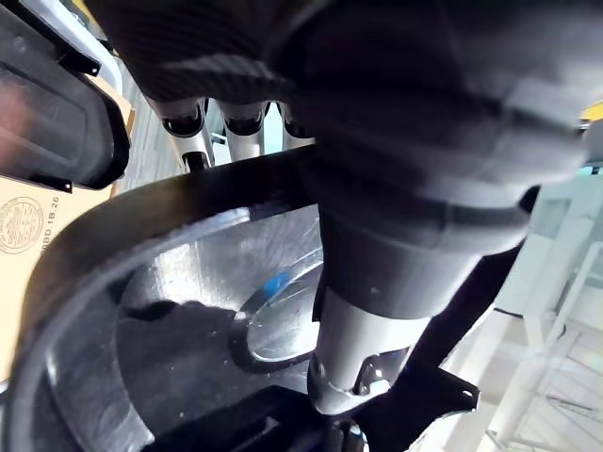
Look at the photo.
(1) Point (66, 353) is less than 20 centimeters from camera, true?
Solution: Yes.
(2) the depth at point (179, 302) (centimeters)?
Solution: Roughly 14 centimeters.
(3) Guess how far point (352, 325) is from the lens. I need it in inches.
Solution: Roughly 3 inches.
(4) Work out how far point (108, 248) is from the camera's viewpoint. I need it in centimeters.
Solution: Roughly 7 centimeters.
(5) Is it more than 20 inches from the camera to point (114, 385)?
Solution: No.
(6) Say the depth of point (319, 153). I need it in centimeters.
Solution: Roughly 7 centimeters.
